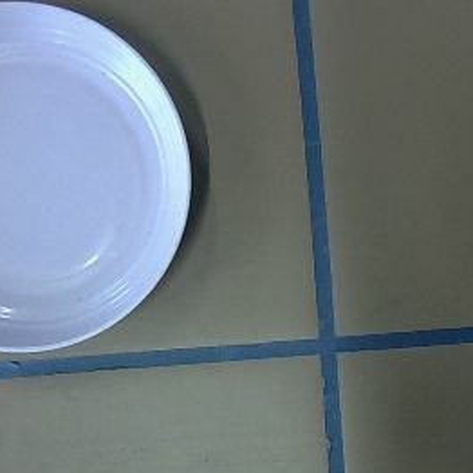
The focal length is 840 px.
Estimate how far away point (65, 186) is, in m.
0.497
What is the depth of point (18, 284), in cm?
49.9
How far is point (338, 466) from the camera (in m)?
0.508
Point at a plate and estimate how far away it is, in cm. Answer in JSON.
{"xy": [18, 157], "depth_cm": 49.6}
